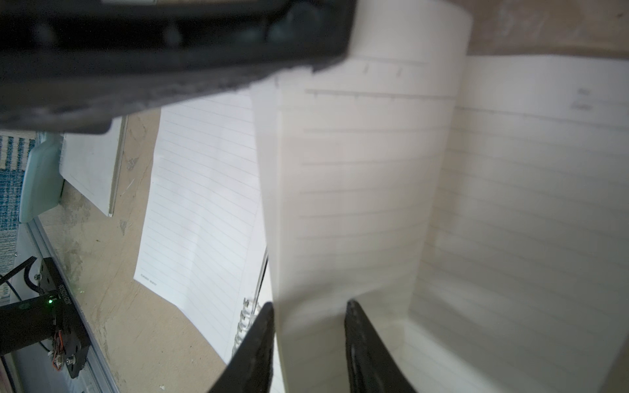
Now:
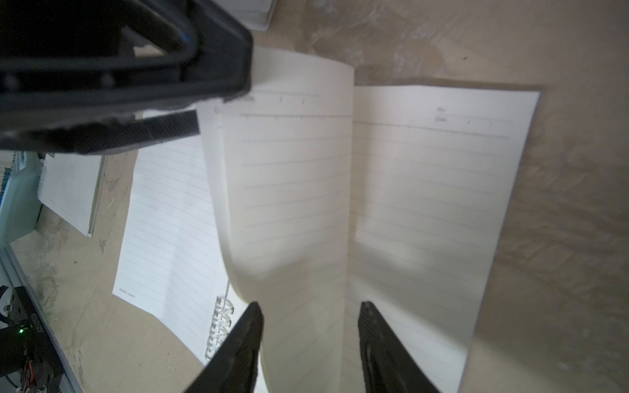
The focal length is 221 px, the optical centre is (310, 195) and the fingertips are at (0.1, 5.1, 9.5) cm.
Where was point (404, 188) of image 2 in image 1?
[508, 199]
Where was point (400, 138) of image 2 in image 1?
[509, 131]
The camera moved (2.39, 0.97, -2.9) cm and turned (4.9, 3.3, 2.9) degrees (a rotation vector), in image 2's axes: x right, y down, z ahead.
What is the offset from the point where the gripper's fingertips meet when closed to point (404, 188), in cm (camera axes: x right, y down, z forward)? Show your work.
Same point in image 1: (508, 199)
Lens distortion: small
Without the rotation = (508, 199) rotated by (-4.9, -3.3, -2.9) degrees = (487, 208)
Shift in x = 487 - 404 = 83 px
Pixels from centre = 487 - 310 = 177 px
Depth = (focal length * move right - pixels from centre * move ahead) / shift = (221 * 2.39 - 177 * (-2.9)) / 83 = (528.19 - (-513.3)) / 83 = 1041.49 / 83 = 12.5 cm
Right of the camera = (x - centre x) * depth / focal length = (404 - 310) * 12.5 / 221 = 5.3 cm
Down from the camera = (y - centre y) * depth / focal length = (188 - 195) * 12.5 / 221 = -0.4 cm
Offset = (right, down, depth) - fingertips = (5.3, -0.4, 12.5) - (0.1, 5.1, 9.5) = (5.2, -5.5, 3.0) cm
Is that point where the fingertips would close? no
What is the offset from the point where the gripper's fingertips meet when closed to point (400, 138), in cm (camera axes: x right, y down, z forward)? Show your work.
Same point in image 1: (509, 131)
Lens distortion: small
Without the rotation = (509, 131) rotated by (-4.9, -3.3, -2.9) degrees = (480, 145)
Shift in x = 480 - 400 = 80 px
Pixels from centre = 480 - 310 = 170 px
Depth = (focal length * move right - pixels from centre * move ahead) / shift = (221 * 2.39 - 170 * (-2.9)) / 80 = (528.19 - (-493)) / 80 = 1021.19 / 80 = 12.8 cm
Right of the camera ~ 5.2 cm
Down from the camera ~ -3.1 cm
Offset = (right, down, depth) - fingertips = (5.2, -3.1, 12.8) - (0.1, 5.1, 9.5) = (5.1, -8.2, 3.3) cm
Is that point where the fingertips would close? no
